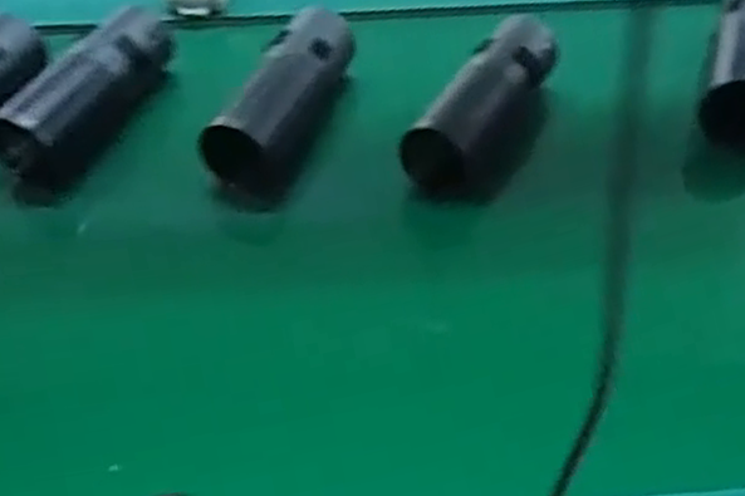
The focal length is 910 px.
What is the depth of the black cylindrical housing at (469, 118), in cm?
67.5
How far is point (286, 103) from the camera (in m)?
0.659
